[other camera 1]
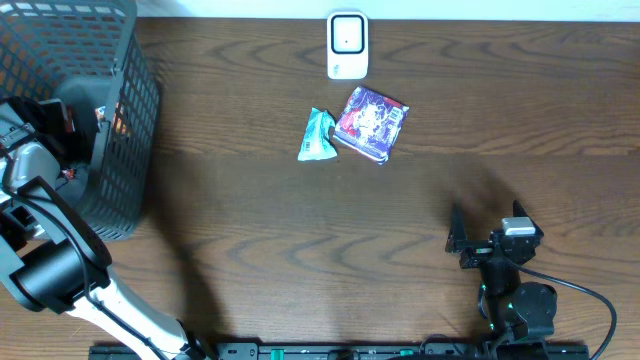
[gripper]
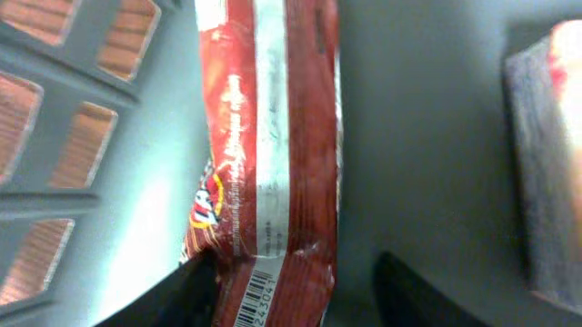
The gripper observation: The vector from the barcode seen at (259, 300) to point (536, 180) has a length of 0.08 m.
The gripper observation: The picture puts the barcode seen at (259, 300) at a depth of 0.08 m.
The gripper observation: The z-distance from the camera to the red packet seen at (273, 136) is 0.08 m.
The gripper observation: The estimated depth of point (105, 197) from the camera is 0.10 m.
